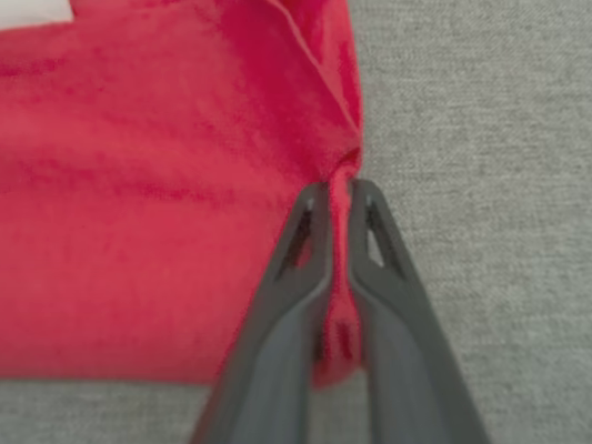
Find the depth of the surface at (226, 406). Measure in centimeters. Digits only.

6.6

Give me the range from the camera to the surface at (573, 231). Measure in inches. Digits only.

4.3

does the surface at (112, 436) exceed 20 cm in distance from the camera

nope

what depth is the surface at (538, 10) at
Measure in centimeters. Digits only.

13.4

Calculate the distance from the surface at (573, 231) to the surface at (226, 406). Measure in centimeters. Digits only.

8.0

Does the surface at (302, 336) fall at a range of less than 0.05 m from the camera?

nope

